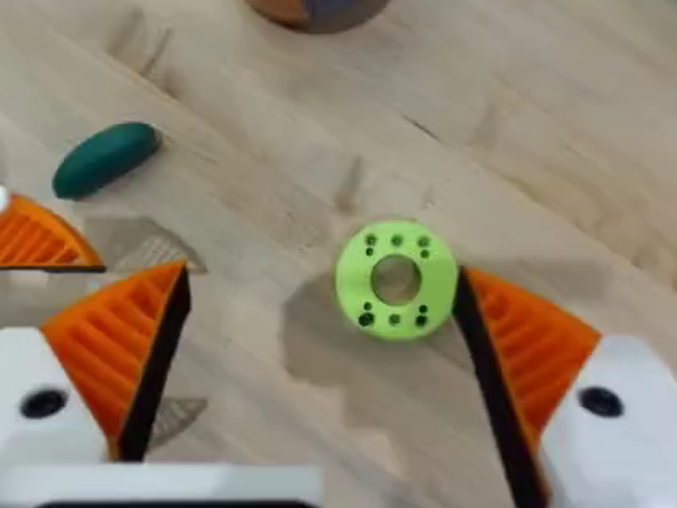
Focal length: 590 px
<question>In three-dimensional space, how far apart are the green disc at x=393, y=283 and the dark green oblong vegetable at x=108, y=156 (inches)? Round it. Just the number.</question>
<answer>9</answer>
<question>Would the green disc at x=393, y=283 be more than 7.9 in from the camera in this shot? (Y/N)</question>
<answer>Y</answer>
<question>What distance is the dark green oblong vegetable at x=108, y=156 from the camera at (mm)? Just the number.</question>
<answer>402</answer>
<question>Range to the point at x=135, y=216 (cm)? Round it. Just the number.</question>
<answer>44</answer>
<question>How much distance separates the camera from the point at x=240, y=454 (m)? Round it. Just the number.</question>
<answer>0.45</answer>
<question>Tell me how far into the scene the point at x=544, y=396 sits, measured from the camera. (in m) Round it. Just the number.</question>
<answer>0.11</answer>
